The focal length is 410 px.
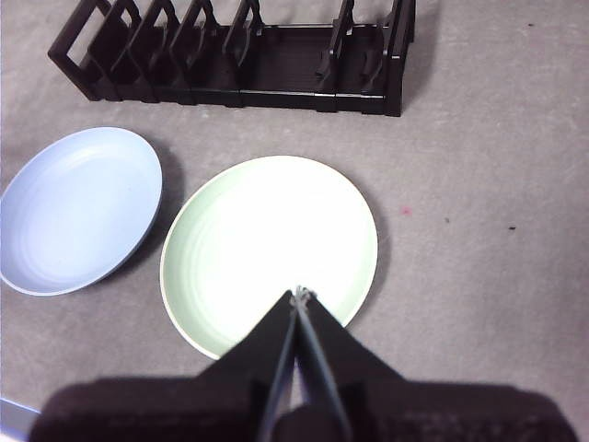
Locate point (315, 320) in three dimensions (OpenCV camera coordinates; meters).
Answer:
(0.003, 0.026, 0.106)

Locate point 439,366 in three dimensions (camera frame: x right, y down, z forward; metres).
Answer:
(0.107, 0.115, 0.325)

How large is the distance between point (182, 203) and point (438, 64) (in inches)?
12.46

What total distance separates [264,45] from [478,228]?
0.332m

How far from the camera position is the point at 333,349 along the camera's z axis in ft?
0.301

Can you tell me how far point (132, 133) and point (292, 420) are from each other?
458 mm

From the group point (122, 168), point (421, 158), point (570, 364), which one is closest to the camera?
point (570, 364)

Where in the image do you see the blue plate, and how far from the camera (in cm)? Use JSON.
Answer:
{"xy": [78, 207], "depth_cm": 46.5}

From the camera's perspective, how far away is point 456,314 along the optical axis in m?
0.339

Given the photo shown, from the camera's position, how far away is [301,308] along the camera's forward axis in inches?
4.45

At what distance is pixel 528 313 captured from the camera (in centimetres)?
32.8

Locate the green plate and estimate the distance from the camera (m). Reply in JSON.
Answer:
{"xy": [268, 243], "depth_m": 0.402}

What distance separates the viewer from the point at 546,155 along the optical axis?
0.383m

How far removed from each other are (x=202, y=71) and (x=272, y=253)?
259 millimetres

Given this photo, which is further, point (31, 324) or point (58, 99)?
point (58, 99)

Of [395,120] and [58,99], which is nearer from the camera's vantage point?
[395,120]

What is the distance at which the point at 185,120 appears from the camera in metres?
0.497

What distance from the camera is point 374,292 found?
1.186ft

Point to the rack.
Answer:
(240, 55)

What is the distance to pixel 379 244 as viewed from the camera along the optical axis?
38.0 cm
